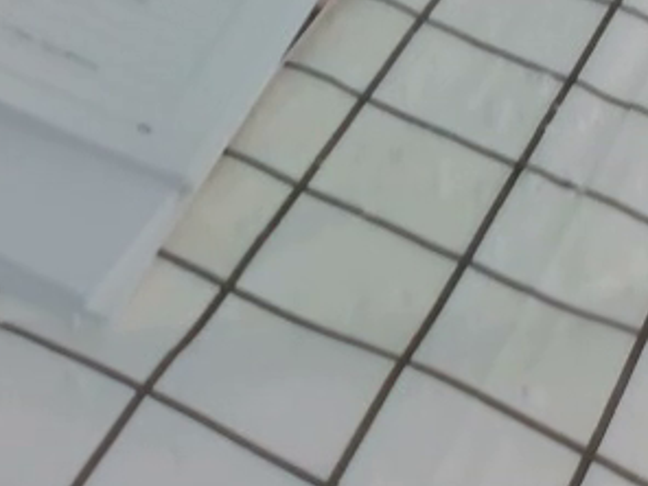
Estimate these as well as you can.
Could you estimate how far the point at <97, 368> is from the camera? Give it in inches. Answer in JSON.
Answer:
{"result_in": 12.2}
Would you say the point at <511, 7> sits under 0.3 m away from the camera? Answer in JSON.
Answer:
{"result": false}
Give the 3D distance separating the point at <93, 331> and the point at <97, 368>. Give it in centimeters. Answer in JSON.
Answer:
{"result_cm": 1.0}
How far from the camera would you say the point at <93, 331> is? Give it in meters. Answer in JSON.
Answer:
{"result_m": 0.314}
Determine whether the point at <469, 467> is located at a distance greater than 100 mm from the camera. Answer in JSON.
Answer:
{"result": true}
